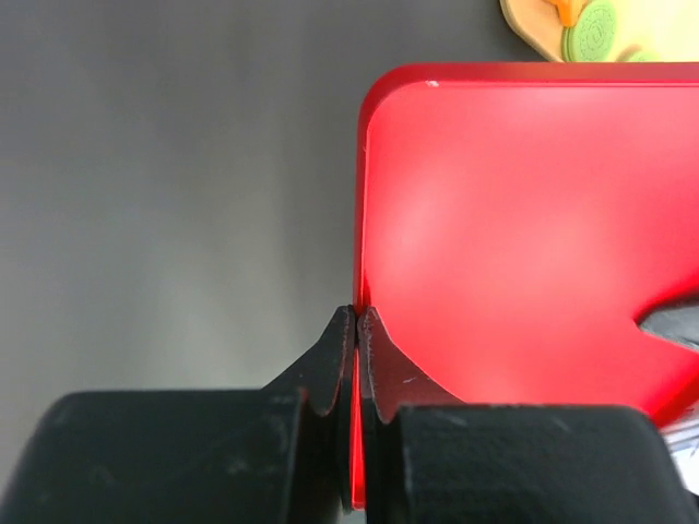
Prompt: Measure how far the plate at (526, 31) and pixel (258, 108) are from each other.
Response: 17.6 centimetres

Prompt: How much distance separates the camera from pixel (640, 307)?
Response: 17.9 centimetres

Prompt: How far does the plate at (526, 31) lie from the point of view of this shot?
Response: 26.6 centimetres

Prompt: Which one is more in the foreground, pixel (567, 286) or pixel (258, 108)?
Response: pixel (567, 286)

